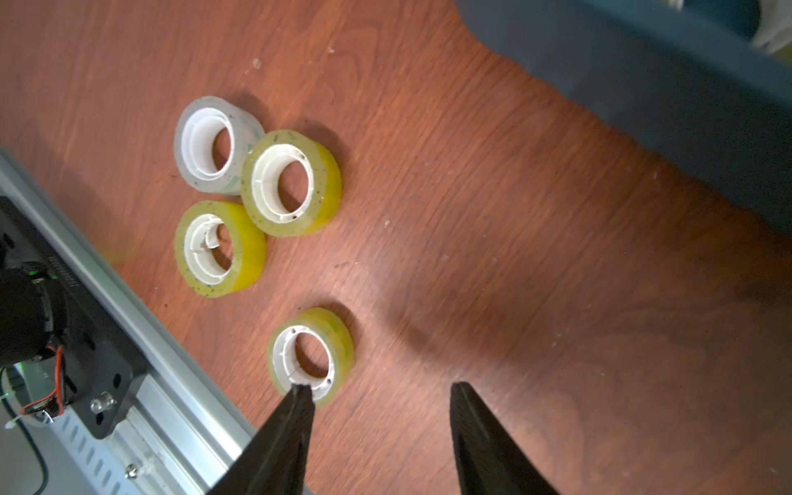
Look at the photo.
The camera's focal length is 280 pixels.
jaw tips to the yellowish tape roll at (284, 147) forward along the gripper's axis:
76 millimeters
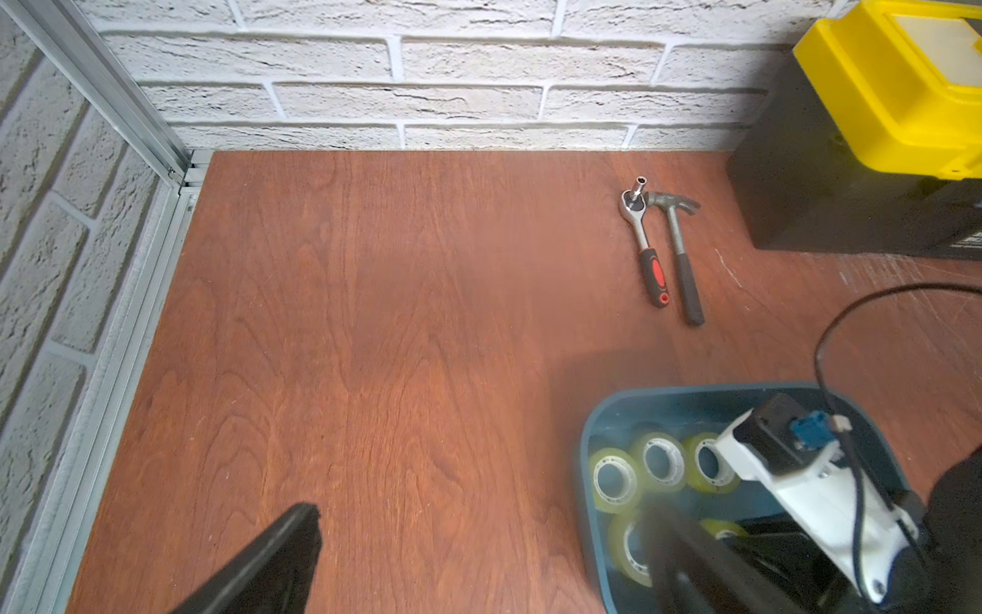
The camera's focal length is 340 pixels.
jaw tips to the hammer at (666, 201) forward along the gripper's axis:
380 millimeters
